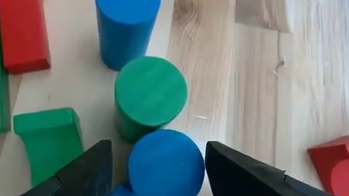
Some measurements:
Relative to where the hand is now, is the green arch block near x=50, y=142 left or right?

left

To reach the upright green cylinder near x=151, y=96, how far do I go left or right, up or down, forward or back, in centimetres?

left: 0.6, up: 2.0, forward: 0.9

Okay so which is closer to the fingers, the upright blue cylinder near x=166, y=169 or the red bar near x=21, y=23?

upright blue cylinder

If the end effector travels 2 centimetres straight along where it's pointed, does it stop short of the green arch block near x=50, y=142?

yes

